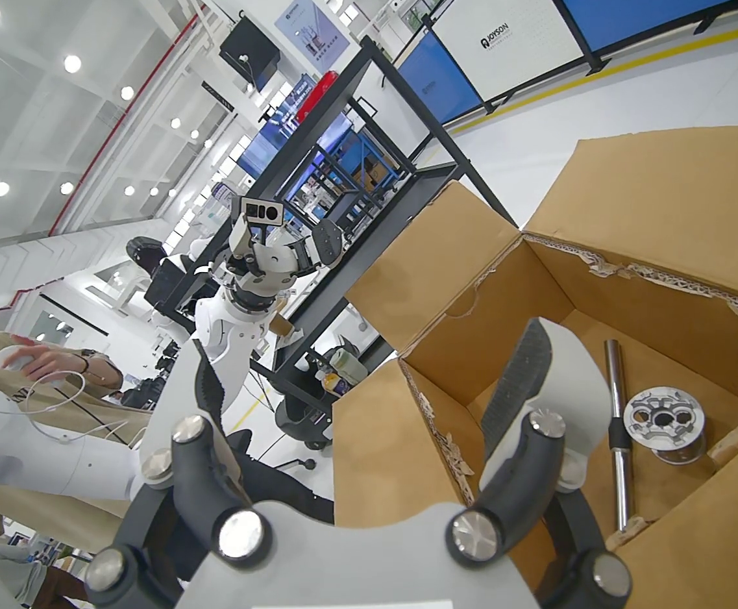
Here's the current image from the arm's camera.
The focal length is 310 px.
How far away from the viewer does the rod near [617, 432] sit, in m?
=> 0.30 m
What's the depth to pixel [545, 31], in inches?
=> 85 in
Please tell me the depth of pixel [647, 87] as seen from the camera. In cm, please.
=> 158 cm
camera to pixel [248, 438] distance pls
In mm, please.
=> 1258 mm
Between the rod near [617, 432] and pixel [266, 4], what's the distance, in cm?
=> 397 cm
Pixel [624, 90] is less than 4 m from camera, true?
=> yes
